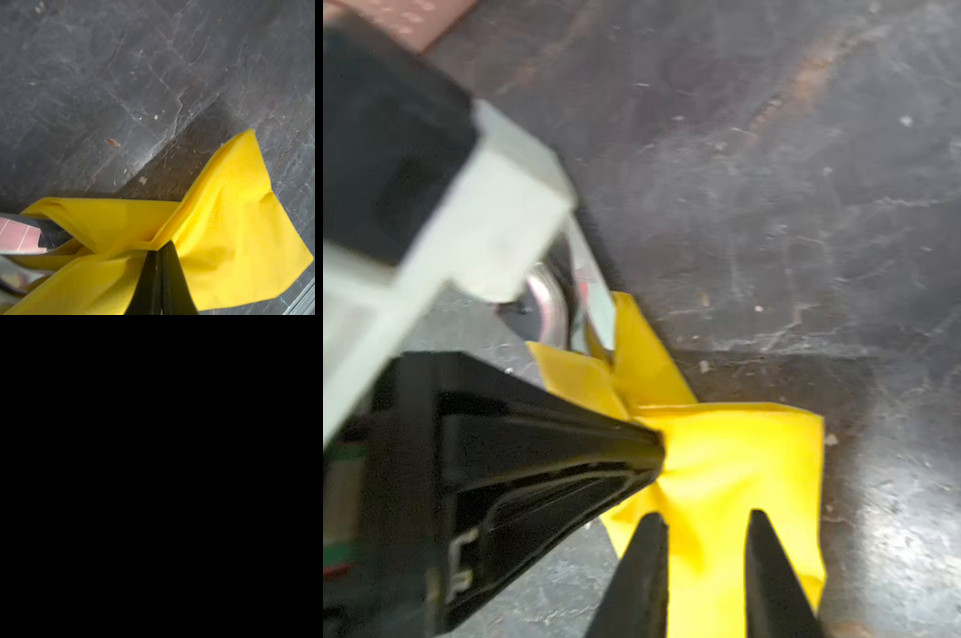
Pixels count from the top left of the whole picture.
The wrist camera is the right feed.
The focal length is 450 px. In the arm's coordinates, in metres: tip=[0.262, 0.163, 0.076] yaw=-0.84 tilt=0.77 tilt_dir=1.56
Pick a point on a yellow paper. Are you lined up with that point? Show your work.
Yellow paper: pixel (743, 460)
Where the gripper would land, going straight down: (796, 471)
Error right in the image ~ -0.020 m
Error up in the image ~ -0.001 m
Image right, in the arm's axes = (cos(yaw), sin(yaw)) = (cos(-0.84), sin(-0.84)) = (0.667, -0.745)
Image up, in the arm's axes = (-sin(yaw), cos(yaw)) = (0.745, 0.667)
Move = error right * image right + error up * image up = -0.020 * (0.667, -0.745) + (-0.001) * (0.745, 0.667) = (-0.014, 0.014) m
Goal = tip + move = (0.262, 0.163) + (-0.014, 0.014) = (0.248, 0.177) m
Length of the move = sqrt((-0.014)**2 + 0.014**2) = 0.01980 m
Lined up (within 0.02 m)? 0.01980 < 0.02, so yes
